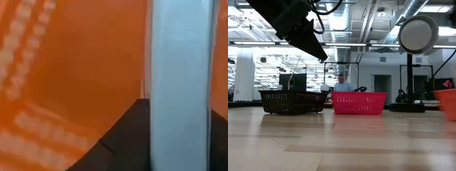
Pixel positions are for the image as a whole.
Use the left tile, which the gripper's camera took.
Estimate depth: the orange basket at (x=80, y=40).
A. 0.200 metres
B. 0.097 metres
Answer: A
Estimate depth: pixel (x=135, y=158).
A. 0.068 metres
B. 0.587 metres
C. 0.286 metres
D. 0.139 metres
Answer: A
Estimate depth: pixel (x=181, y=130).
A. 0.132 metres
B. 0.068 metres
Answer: B
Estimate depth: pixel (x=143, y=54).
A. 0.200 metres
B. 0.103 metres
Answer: A
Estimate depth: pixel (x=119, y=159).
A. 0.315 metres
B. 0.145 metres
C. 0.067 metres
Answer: C
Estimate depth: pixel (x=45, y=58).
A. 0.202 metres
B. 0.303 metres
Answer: A
